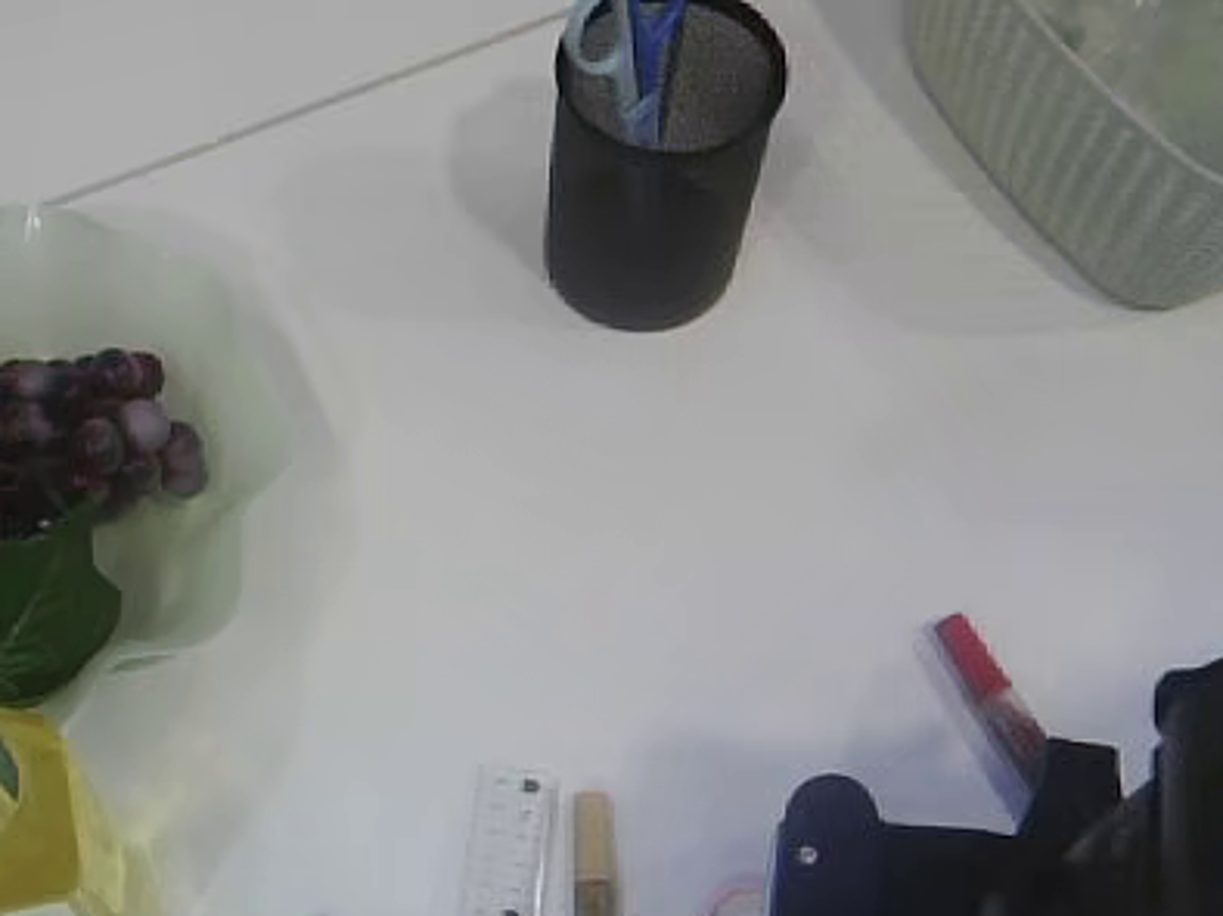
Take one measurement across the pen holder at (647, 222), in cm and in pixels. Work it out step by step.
Real span ≈ 7.4 cm
Edges: (553, 149), (758, 163)
Apparent span = √((758 − 553)² + (163 − 149)²) = 205 px
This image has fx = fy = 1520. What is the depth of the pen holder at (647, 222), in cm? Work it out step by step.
Distance from the camera = focal length × real span / apparent span = 1520 × 7.4 / 205 = 54.9 cm
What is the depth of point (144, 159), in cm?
66.7
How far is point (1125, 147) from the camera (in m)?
0.550
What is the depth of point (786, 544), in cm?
58.0
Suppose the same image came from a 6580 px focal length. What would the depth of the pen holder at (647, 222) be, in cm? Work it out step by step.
Distance from the camera = focal length × real span / apparent span = 6580 × 7.4 / 205 = 237.5 cm
